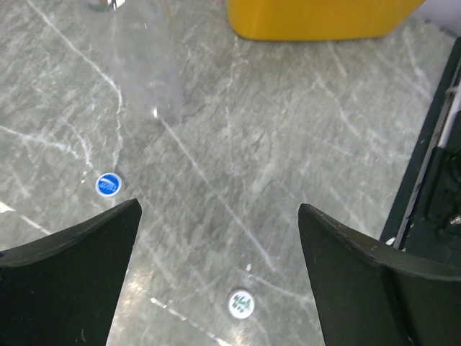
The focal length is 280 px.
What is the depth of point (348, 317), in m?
0.094
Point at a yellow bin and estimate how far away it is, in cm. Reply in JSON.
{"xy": [256, 19], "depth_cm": 38.1}
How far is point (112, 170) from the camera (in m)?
0.351
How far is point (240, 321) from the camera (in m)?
0.320
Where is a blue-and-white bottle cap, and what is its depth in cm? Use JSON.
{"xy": [108, 187], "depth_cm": 33.0}
